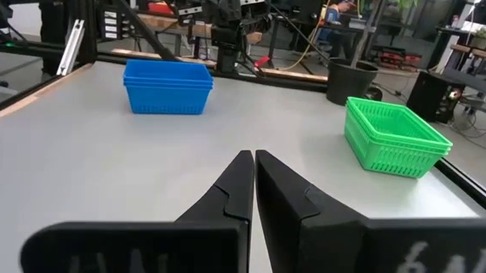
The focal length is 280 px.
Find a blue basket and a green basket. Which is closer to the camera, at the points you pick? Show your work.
Blue basket: pixel (168, 85), depth ≈ 47.4 cm
Green basket: pixel (398, 145), depth ≈ 39.5 cm
Compare the depths: 39.5 < 47.4
Closer to the camera: green basket
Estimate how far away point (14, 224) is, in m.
0.257
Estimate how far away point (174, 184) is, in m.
0.341
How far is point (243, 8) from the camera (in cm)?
56.0
